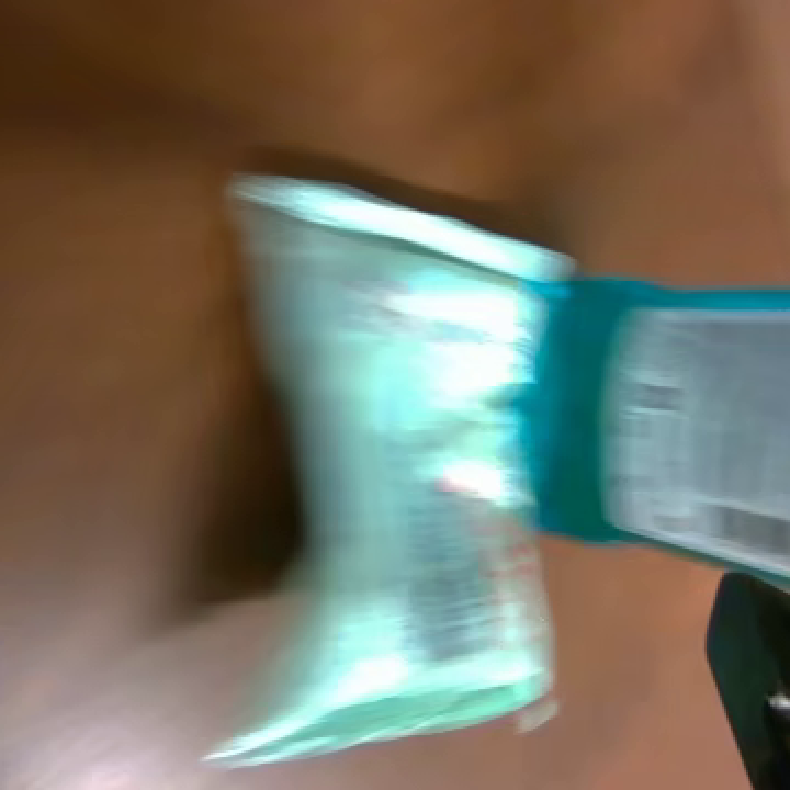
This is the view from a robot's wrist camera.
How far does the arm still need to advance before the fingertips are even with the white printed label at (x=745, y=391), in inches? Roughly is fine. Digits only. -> 3
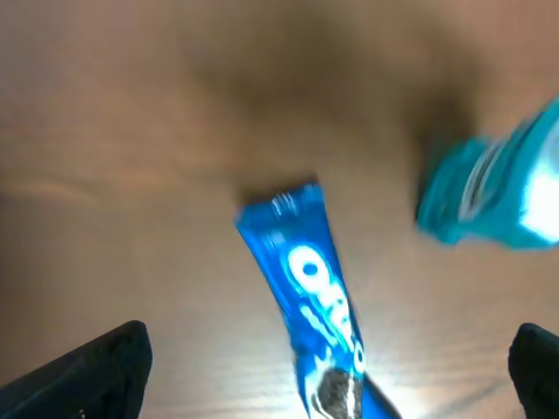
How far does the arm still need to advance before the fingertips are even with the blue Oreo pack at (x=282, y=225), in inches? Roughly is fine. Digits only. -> 6
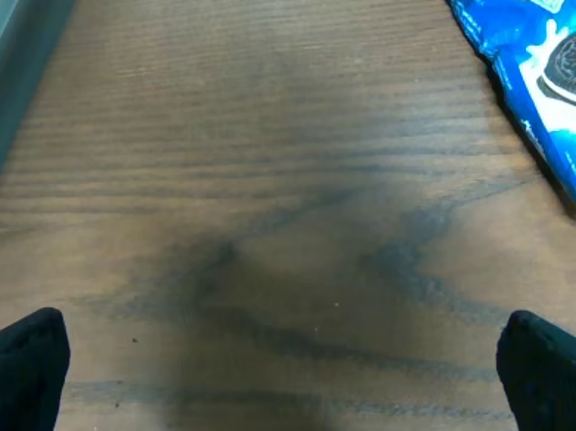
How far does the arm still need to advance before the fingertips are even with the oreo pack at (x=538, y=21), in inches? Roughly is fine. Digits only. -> 5
